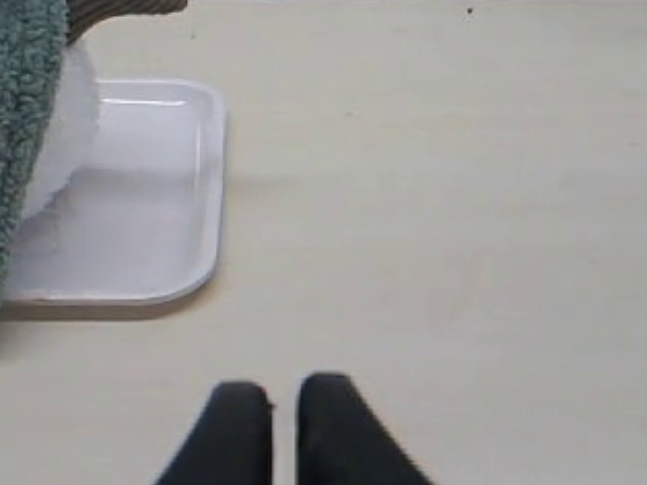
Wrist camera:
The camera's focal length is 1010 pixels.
Is it the case that the surface at (172, 172) lies farther from the camera than the scarf at (7, 104)?
=> Yes
Please identify which of the surface at (534, 172) and the surface at (87, 428) is nearest the camera. Use a full sentence.
=> Of the surface at (534, 172) and the surface at (87, 428), the camera is closer to the surface at (87, 428).
Measure the scarf at (7, 104) to the surface at (477, 104), straight line. Use a full sentence.
=> Taking depth into account, the scarf at (7, 104) and the surface at (477, 104) are 291 mm apart.
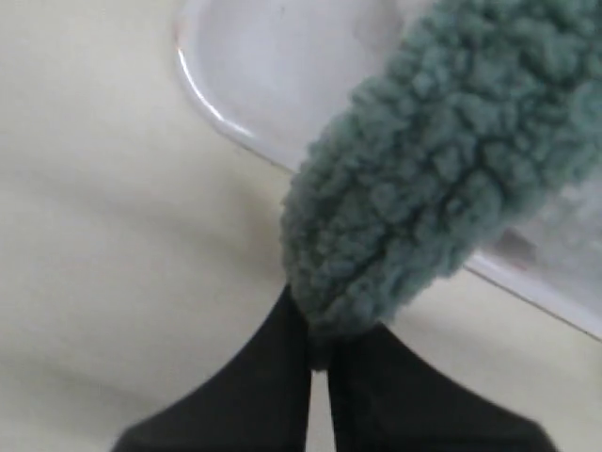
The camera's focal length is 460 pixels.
Is it the case that the surface at (290, 36) lies farther from the camera than the surface at (480, 380)?
=> No
Please identify which of the surface at (121, 283) and the surface at (577, 405) is nearest the camera. Use a full sentence.
=> Of the surface at (121, 283) and the surface at (577, 405), the camera is closer to the surface at (121, 283).
Measure the surface at (260, 91) to the surface at (278, 85), straight line. Use a full sentence.
=> Taking depth into account, the surface at (260, 91) and the surface at (278, 85) are 7 mm apart.
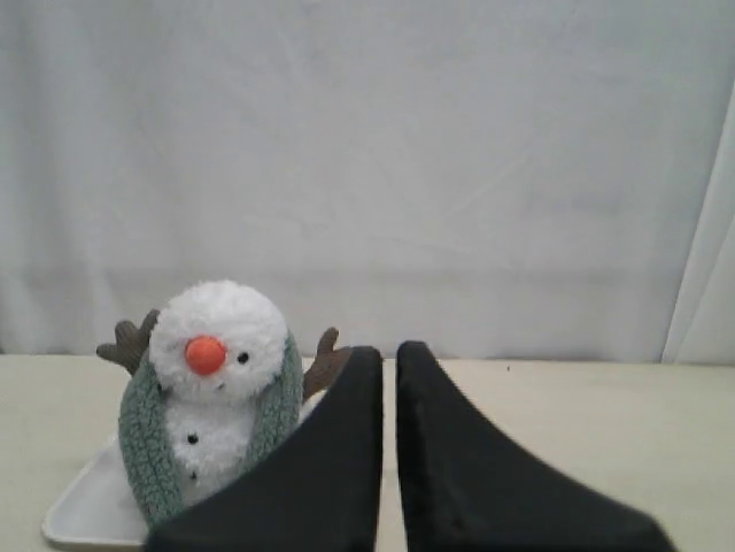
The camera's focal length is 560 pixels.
Is it the case that the surface at (558, 90) lies farther from the camera than the snowman at (221, 328)?
=> Yes
Please identify which of the surface at (229, 297) and the surface at (388, 474) is nearest the camera. Use a full sentence.
=> Of the surface at (229, 297) and the surface at (388, 474), the camera is closer to the surface at (229, 297).
Measure the surface at (388, 474) to the surface at (113, 165), straight line. Use a full sentence.
=> Taking depth into account, the surface at (388, 474) and the surface at (113, 165) are 483 mm apart.
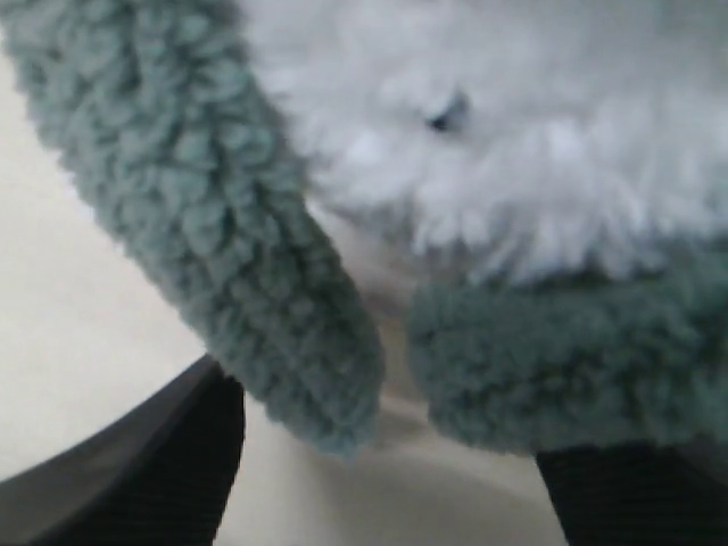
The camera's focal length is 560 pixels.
Is it the case that the surface at (577, 507) lies farther from the camera than the surface at (94, 322)?
=> No
Please identify which of the surface at (24, 424) and the surface at (385, 411) is nearest the camera. Use a full sentence.
=> Of the surface at (24, 424) and the surface at (385, 411), the camera is closer to the surface at (385, 411).
Measure the surface at (193, 505) to the surface at (24, 424), straight line. Use a full sentence.
=> Taking depth into account, the surface at (193, 505) and the surface at (24, 424) are 109 mm apart.
